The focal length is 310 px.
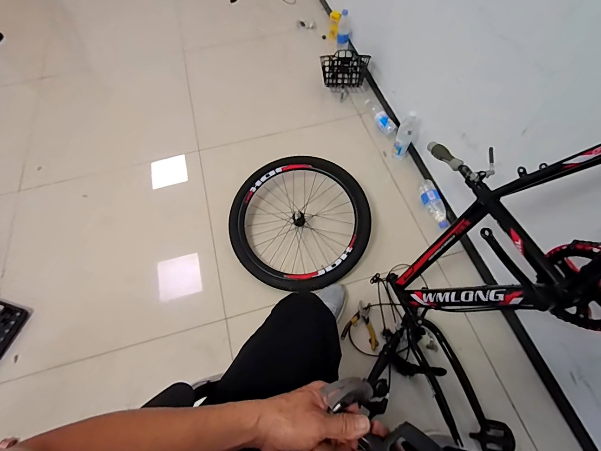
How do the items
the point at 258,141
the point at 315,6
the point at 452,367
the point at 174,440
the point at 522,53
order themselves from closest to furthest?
the point at 174,440 < the point at 522,53 < the point at 452,367 < the point at 258,141 < the point at 315,6

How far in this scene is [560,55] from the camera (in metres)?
0.676

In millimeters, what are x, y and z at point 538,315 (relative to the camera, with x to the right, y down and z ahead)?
(723, 274, 930)

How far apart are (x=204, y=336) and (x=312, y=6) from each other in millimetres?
1992

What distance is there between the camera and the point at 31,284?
3.716 feet

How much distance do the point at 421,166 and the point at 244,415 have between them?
119.6cm

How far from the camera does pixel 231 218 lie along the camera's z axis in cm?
118.1

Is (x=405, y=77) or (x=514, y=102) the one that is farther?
(x=405, y=77)

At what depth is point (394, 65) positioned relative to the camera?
135.4 cm

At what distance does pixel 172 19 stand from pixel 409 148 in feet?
5.653

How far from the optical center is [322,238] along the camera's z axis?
1.154 m

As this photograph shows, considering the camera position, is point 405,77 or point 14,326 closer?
point 14,326

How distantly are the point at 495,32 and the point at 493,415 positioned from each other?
1089 mm

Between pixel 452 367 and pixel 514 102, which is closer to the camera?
pixel 514 102

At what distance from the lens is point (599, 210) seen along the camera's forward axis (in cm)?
66.5

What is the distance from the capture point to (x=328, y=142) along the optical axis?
1.476 meters

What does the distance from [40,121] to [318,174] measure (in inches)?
55.49

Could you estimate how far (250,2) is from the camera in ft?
6.552

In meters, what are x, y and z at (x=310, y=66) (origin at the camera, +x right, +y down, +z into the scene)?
(0.061, -0.926, 1.787)

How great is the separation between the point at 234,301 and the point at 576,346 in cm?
102.2

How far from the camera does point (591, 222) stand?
2.243ft

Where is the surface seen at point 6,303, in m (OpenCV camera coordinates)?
(-1.014, 0.270, 1.055)

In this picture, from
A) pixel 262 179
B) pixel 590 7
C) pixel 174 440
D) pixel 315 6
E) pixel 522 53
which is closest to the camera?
pixel 174 440
